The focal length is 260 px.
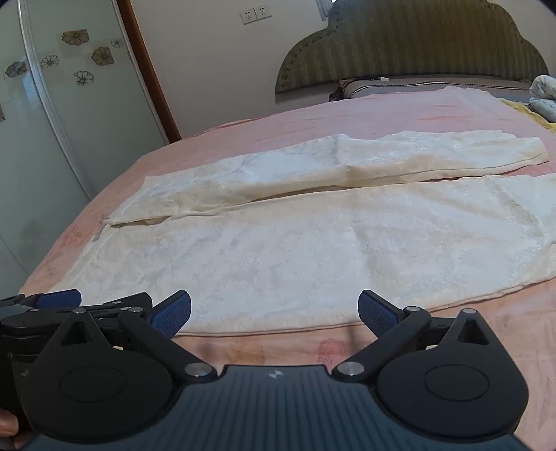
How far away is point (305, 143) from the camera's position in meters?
0.373

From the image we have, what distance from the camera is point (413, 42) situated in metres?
1.002

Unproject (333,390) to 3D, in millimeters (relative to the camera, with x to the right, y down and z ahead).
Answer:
(13, 35, 49)

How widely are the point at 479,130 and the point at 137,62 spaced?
1.794m

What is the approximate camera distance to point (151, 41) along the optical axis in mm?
1187

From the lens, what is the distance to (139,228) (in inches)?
12.47

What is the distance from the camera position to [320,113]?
550mm

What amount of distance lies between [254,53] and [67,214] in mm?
1270

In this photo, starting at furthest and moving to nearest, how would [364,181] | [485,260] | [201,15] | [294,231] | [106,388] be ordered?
[201,15] > [364,181] > [294,231] > [485,260] > [106,388]

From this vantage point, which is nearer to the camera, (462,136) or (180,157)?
(462,136)

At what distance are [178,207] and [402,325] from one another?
11.68 inches

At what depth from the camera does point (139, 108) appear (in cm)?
128.9

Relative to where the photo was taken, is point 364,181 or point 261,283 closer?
point 261,283

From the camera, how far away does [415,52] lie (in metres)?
1.038

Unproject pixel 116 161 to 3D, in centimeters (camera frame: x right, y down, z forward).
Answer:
(-82.6, -36.6, 111.7)

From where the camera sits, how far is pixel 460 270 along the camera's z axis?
140mm

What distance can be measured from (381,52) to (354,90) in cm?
42.4

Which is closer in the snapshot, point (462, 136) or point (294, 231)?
point (294, 231)

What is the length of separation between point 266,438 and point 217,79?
65.70 inches

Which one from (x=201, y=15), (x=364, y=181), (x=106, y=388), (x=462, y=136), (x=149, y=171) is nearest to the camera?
(x=106, y=388)

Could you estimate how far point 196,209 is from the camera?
0.988ft

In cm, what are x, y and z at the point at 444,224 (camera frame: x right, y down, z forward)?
(13.2, -0.6, 17.4)

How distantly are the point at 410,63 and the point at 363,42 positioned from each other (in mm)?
293
